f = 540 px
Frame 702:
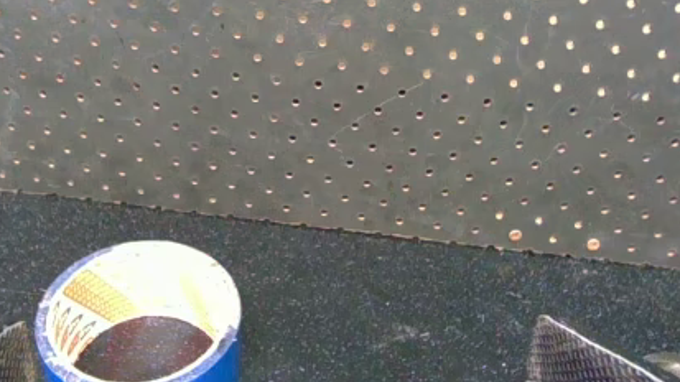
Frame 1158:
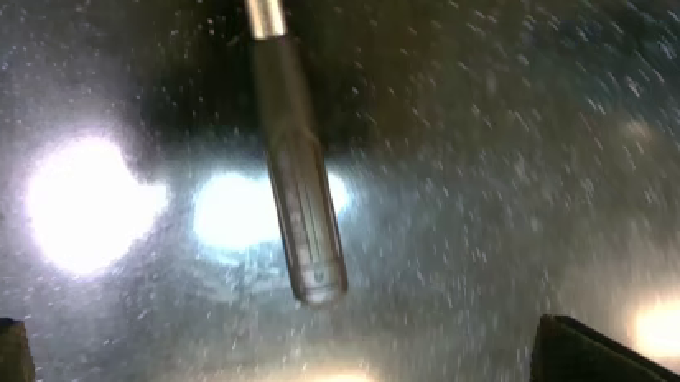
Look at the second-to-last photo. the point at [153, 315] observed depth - 29.2 cm.
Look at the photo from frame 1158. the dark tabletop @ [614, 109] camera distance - 17.8 cm.
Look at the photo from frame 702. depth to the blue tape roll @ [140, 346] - 27.7 cm.
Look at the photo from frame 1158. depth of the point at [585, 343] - 9.1 cm.
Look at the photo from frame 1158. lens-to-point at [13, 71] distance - 14.1 cm.
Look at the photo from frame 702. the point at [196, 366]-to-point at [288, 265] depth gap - 12.4 cm.
